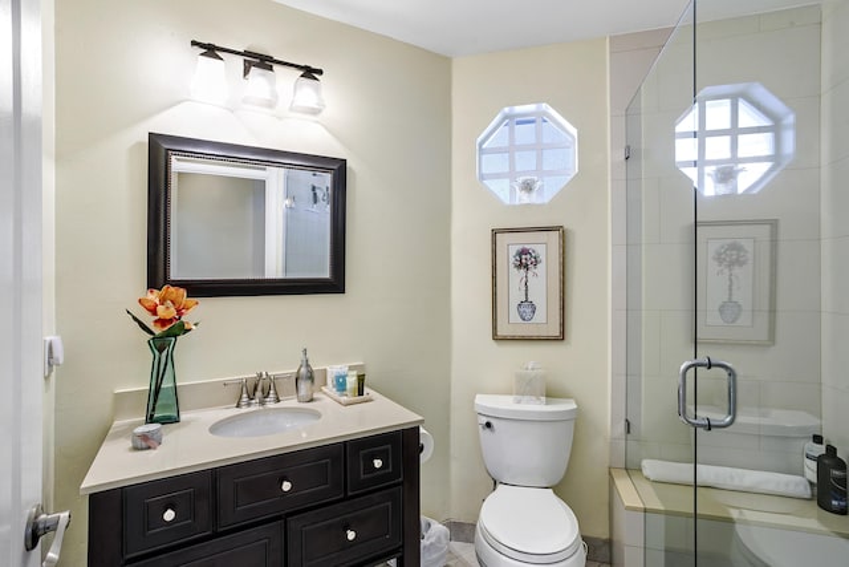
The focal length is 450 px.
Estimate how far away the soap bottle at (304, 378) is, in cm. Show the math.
Edge pixels: (305, 348), (304, 402)
Actual size ≈ 21.9 cm
Apparent size = √((305 − 304)² + (402 − 348)²) = 54 px
Depth = focal length × actual size / apparent size = 450 × 21.9 / 54 = 182.5 cm
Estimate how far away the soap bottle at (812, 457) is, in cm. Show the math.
Edge pixels: (820, 434), (808, 482)
Actual size ≈ 14.2 cm
Apparent size = √((820 − 808)² + (482 − 434)²) = 49 px
Depth = focal length × actual size / apparent size = 450 × 14.2 / 49 = 130.4 cm
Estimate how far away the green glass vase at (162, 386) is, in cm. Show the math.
Edge pixels: (162, 337), (162, 424)
Actual size ≈ 29.9 cm
Apparent size = 424 − 337 = 87 px
Depth = focal length × actual size / apparent size = 450 × 29.9 / 87 = 154.7 cm
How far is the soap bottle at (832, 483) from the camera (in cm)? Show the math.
Edge pixels: (830, 444), (834, 514)
Actual size ≈ 19.4 cm
Apparent size = √((834 − 830)² + (514 − 444)²) = 70 px
Depth = focal length × actual size / apparent size = 450 × 19.4 / 70 = 124.7 cm
